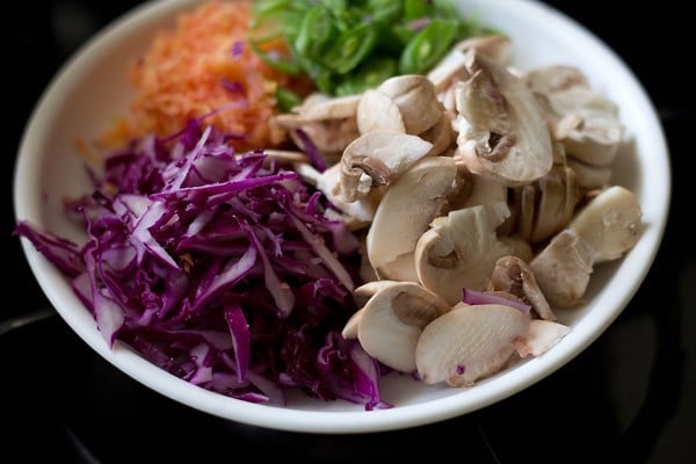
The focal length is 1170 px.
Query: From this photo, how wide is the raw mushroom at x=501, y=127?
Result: That'd be about 3.2 centimetres.
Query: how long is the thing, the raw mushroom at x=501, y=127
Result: Around 4.8 centimetres long.
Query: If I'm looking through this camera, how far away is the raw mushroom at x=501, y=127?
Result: That's 41.2 centimetres.
